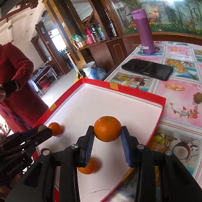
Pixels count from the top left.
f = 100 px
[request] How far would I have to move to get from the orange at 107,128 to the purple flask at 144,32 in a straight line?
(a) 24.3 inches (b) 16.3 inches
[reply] b
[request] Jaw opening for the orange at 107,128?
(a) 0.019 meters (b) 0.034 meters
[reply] b
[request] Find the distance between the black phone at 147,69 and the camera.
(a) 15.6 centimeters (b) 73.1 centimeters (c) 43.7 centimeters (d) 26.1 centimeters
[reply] d
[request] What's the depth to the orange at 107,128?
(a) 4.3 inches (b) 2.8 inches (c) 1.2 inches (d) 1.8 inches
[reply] a
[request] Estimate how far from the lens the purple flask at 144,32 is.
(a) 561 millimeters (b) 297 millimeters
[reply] b
